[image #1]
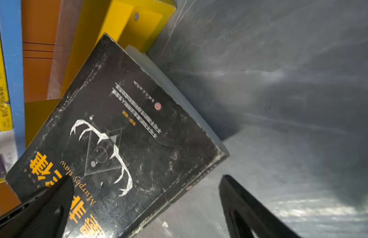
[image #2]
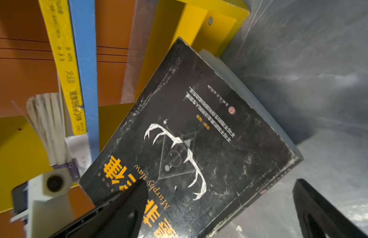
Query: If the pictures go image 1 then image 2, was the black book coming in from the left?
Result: yes
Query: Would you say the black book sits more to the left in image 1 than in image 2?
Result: yes
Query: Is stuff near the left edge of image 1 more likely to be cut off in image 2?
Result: no
